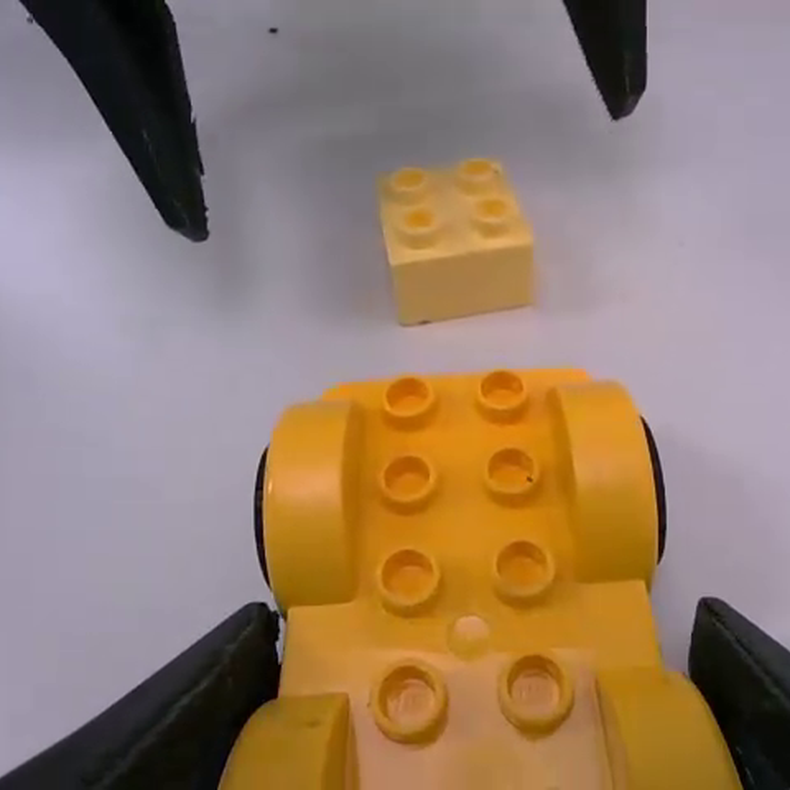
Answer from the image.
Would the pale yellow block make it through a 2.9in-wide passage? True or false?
true
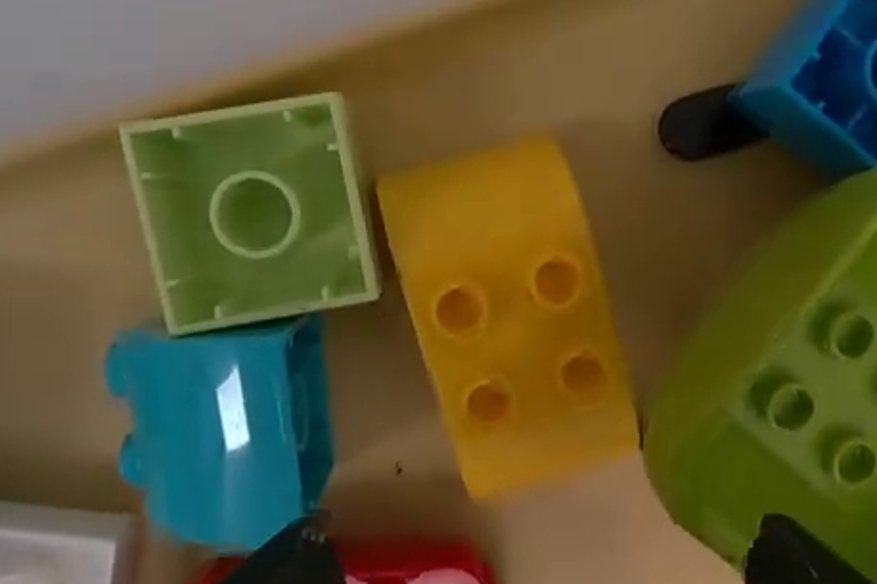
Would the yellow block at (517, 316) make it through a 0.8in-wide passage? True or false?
false
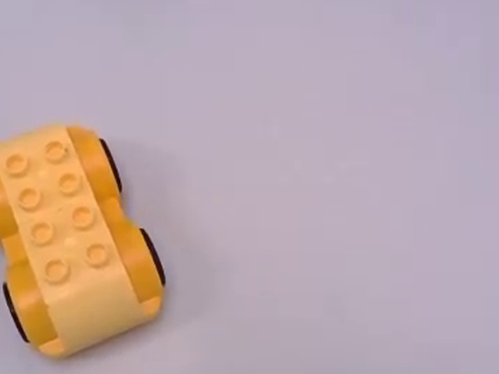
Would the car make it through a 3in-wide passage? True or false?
true
